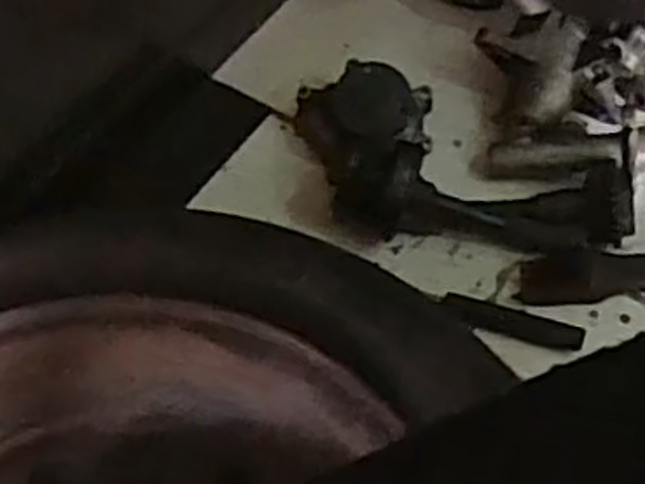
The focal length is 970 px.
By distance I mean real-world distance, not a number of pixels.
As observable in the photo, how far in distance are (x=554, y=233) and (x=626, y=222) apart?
53 mm

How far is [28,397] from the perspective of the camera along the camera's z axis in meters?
0.570

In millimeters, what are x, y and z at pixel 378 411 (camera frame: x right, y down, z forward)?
(29, 89, 514)

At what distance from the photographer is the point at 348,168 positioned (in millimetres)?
767

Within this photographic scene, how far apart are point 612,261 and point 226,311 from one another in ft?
1.141

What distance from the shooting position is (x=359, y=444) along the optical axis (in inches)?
20.62

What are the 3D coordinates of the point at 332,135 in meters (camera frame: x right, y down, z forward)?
(0.008, -0.084, 0.768)

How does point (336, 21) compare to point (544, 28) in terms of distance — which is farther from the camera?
point (336, 21)

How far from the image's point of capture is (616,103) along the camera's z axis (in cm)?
82.6

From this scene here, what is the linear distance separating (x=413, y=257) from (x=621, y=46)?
0.760ft

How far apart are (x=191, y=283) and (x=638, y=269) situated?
14.52 inches

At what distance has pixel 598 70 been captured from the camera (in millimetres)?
795

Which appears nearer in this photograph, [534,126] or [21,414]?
[21,414]

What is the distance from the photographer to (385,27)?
89.8cm

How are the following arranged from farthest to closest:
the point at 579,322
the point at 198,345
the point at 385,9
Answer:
the point at 385,9 > the point at 579,322 > the point at 198,345

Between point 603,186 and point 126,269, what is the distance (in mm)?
398

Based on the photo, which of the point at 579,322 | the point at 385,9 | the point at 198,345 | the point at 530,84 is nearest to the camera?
the point at 198,345

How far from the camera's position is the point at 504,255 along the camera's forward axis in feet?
2.534

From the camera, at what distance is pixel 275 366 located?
54.0cm

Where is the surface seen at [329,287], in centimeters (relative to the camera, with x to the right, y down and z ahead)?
(0.4, 2.6, 56.2)

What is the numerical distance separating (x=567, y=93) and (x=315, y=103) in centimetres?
20.6

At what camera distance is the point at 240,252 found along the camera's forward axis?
1.867 feet

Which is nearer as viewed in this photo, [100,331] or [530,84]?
[100,331]
